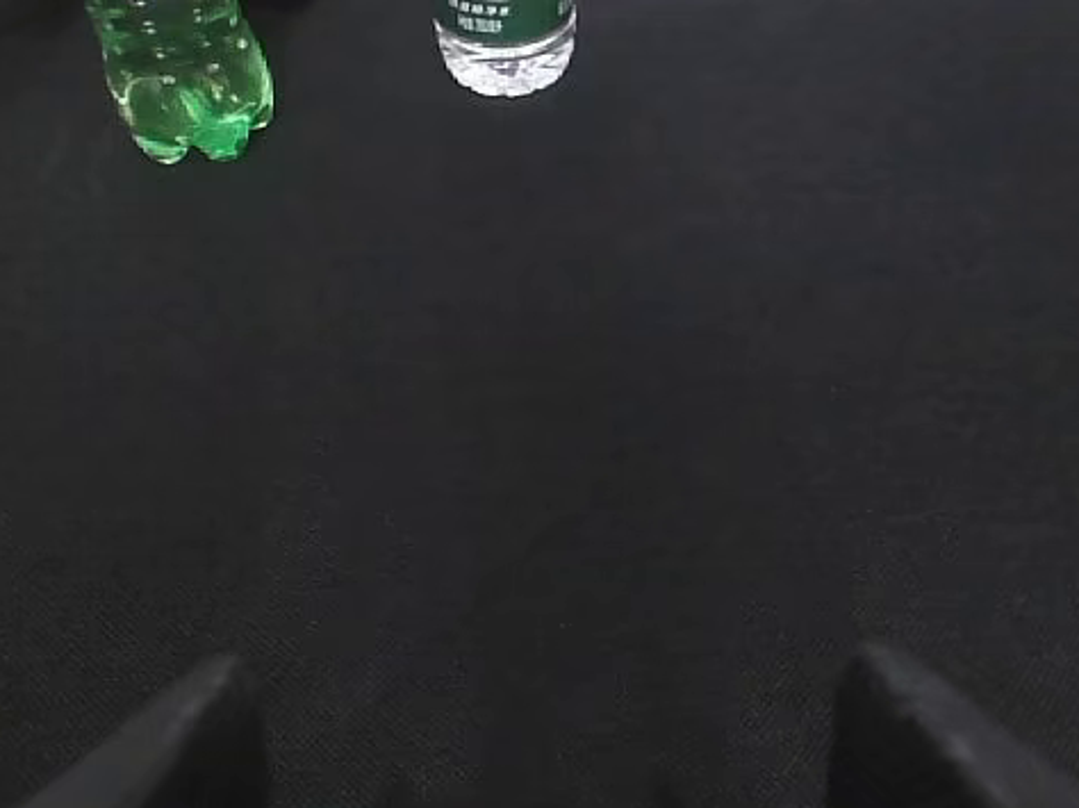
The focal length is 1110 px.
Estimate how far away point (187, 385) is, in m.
0.35
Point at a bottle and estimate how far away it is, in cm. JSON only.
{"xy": [190, 85], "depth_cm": 38.6}
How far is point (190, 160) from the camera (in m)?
0.42
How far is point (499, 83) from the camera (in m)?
0.42
